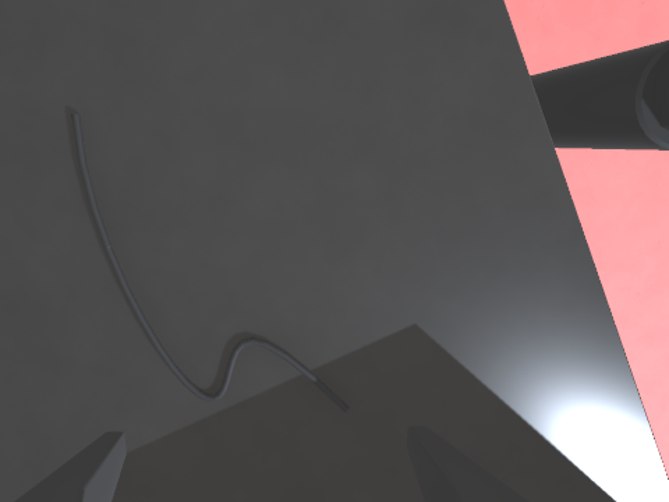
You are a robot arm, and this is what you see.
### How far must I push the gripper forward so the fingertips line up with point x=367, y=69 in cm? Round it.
28

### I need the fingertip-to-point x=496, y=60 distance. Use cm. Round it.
37

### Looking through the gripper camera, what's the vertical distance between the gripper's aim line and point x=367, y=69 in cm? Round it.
15 up

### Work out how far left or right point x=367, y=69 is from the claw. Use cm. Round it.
8 right

